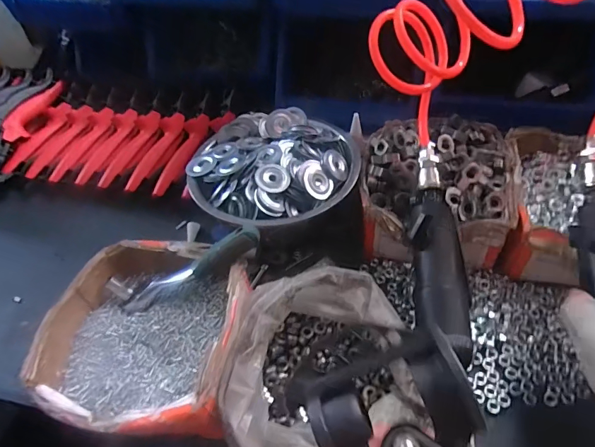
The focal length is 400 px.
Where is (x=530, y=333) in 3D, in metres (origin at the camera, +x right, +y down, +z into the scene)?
(0.208, 0.098, 0.357)

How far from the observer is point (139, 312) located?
37.2cm

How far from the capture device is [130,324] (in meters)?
0.363

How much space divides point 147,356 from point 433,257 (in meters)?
0.262

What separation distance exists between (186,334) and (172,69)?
1.457 ft

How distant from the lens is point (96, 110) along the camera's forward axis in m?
0.589

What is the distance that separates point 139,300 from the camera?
374mm

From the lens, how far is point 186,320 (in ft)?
1.211

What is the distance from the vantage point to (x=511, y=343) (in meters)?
0.354

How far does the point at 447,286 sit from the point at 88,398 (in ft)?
0.978

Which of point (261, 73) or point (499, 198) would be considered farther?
point (261, 73)

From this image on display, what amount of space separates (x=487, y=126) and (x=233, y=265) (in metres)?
0.320

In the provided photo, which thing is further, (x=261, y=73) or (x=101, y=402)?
(x=261, y=73)

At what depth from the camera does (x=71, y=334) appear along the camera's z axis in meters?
0.344

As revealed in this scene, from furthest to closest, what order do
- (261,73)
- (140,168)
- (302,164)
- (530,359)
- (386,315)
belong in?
(261,73) → (140,168) → (302,164) → (530,359) → (386,315)

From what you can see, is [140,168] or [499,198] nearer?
[499,198]

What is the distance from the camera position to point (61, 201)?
553mm

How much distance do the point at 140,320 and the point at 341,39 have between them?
447mm

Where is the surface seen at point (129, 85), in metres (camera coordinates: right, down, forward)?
(-0.254, -0.208, 0.605)

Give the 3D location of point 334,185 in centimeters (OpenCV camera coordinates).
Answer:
(3.9, -3.9, 41.5)

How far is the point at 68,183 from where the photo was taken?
53.9cm

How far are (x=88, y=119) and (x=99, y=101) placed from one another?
0.032 m

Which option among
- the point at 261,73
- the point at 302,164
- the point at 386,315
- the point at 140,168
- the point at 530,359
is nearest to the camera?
the point at 386,315
